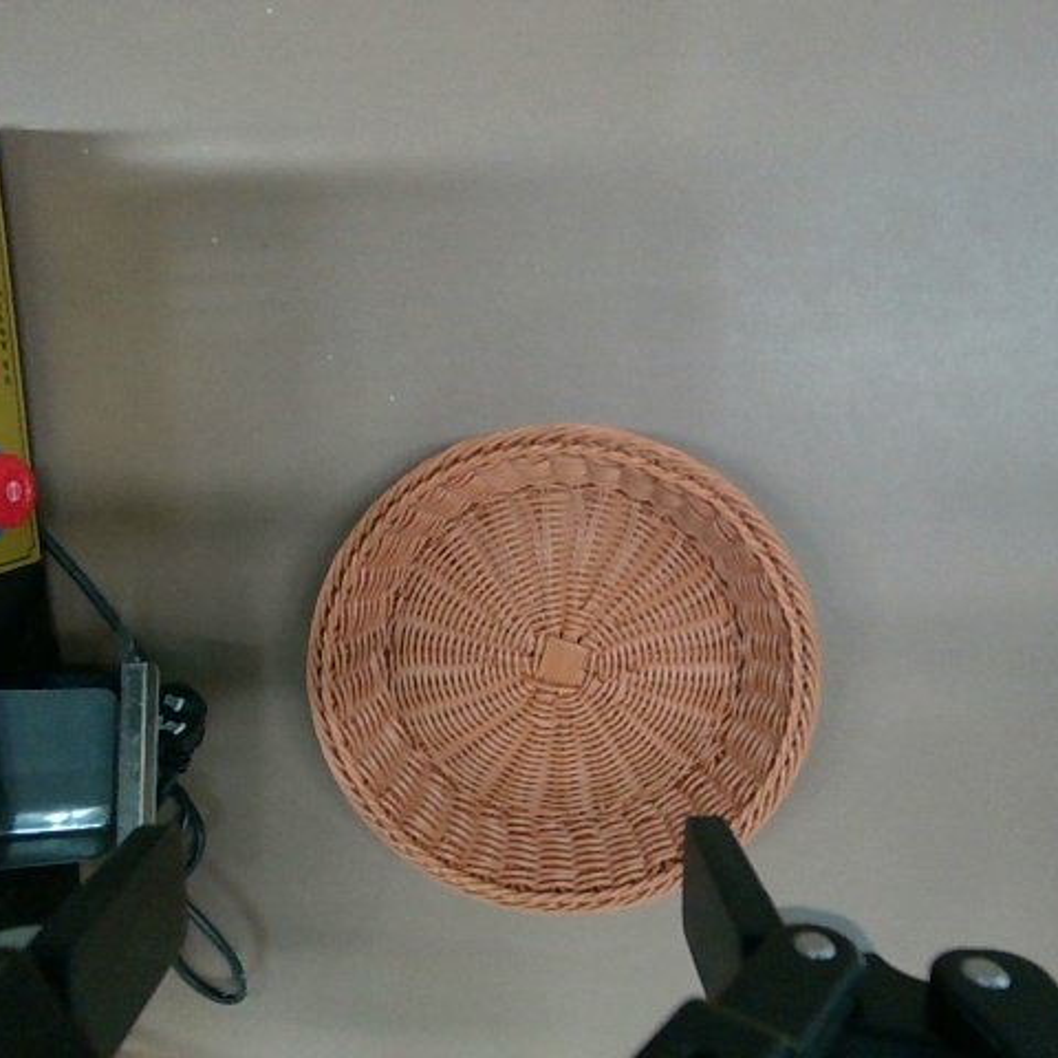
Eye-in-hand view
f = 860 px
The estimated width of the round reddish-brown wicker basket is 0.289 m.
